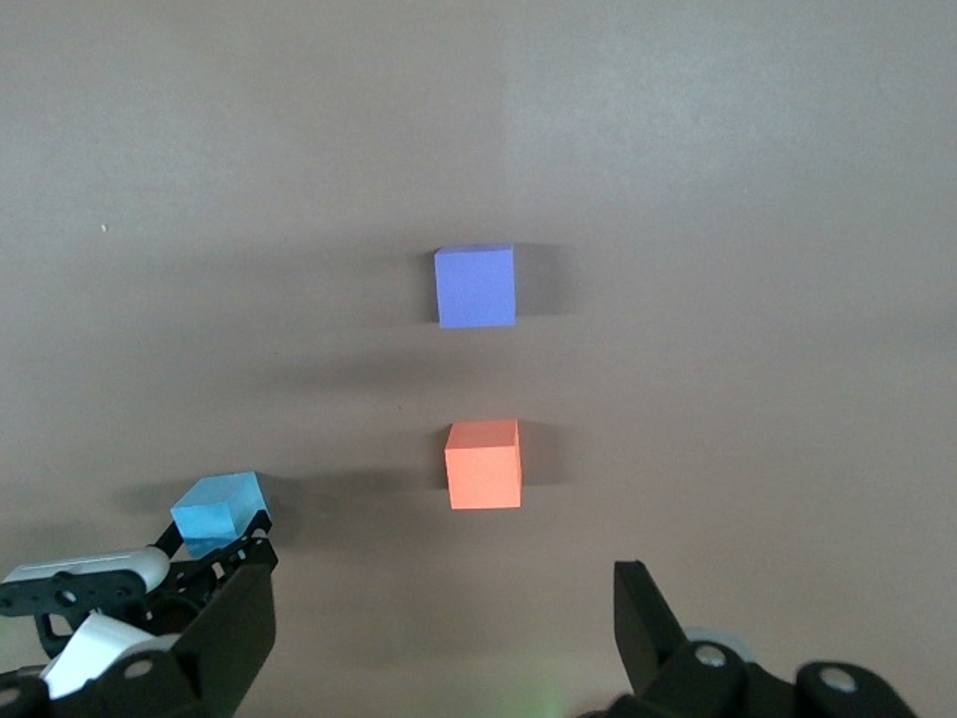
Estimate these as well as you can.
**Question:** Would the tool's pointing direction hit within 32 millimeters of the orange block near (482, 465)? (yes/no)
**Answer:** No

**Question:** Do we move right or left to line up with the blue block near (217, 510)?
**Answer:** Left

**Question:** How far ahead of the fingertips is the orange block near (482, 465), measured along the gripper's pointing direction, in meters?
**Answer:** Around 0.338 meters

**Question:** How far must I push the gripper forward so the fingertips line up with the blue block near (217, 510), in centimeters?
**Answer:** Around 36.1 centimeters

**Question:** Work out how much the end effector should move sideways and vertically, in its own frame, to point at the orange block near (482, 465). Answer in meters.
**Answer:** Right: 0.014 meters, then down: 0.071 meters

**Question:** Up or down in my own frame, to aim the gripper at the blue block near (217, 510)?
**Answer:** Down

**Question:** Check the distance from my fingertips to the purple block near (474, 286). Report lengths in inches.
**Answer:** Around 12.4 inches

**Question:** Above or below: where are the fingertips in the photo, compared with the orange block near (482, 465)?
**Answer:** Below

